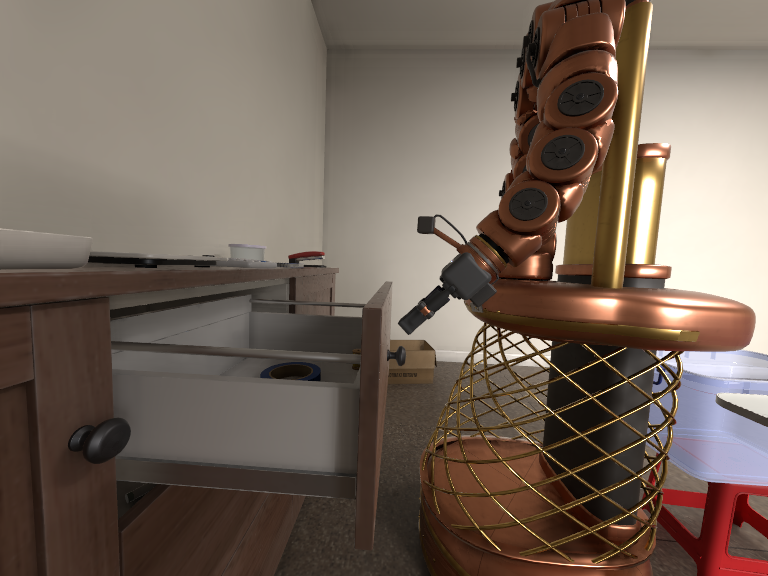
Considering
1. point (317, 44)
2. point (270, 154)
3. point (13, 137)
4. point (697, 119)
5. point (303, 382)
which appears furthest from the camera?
point (697, 119)

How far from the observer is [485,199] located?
2330 mm

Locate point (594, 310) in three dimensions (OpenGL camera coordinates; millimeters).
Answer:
(391, -42, -513)

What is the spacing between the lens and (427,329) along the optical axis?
8.002 ft

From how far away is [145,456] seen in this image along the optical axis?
301 mm

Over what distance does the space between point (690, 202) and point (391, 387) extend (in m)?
2.83

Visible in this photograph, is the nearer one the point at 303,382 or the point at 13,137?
the point at 303,382

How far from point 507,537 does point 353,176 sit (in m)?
2.38

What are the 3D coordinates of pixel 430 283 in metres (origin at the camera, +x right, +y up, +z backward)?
(0.405, 0.039, -2.407)

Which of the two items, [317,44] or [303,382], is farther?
[317,44]

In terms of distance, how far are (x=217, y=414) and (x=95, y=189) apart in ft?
2.16

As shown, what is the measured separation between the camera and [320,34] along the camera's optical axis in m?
2.12

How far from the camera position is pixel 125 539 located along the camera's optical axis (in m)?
0.28

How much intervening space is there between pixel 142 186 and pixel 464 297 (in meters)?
0.86

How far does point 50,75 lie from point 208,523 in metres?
0.84

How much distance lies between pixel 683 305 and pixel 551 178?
38.8 cm

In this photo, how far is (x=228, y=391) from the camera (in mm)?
291

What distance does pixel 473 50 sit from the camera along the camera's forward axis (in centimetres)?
224.7

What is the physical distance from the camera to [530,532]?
23.14 inches

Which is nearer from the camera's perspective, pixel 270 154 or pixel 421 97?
pixel 270 154

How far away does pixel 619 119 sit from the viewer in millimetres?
527

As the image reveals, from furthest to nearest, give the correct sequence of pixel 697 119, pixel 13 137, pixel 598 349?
pixel 697 119, pixel 598 349, pixel 13 137

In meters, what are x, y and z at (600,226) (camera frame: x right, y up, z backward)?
(0.435, 0.124, -0.556)
